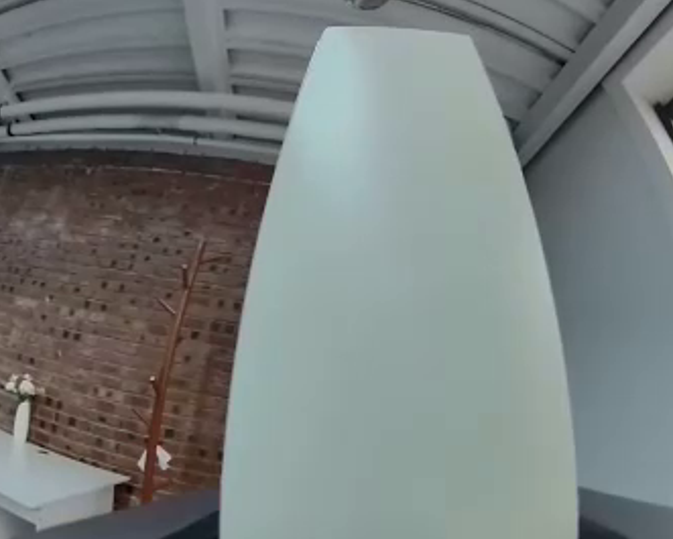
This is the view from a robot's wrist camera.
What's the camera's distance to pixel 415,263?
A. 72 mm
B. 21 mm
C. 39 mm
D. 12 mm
A
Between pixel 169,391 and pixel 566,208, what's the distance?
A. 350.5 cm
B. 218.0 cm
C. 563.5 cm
B
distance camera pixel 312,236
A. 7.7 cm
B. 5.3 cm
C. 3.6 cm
A
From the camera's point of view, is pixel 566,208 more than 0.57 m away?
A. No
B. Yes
B
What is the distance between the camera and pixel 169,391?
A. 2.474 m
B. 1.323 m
B
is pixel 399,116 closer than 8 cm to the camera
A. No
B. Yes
A
